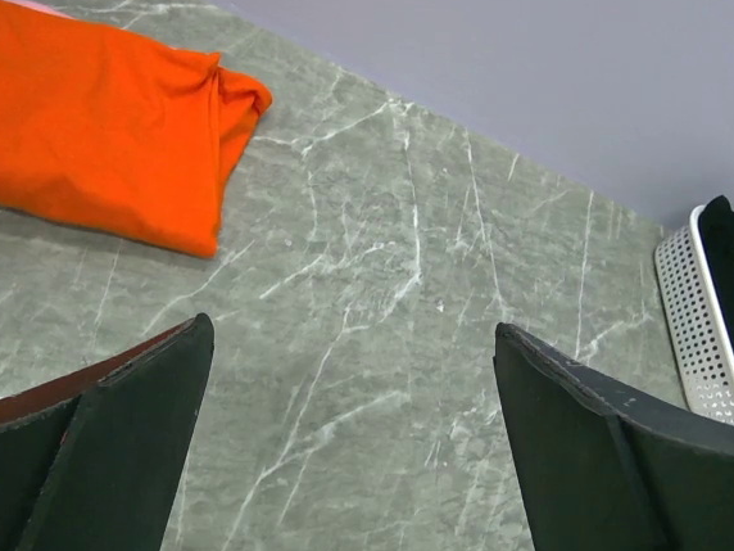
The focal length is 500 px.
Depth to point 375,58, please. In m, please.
0.624
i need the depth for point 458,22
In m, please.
0.573
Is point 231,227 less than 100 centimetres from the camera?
Yes.
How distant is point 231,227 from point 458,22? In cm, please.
35.5
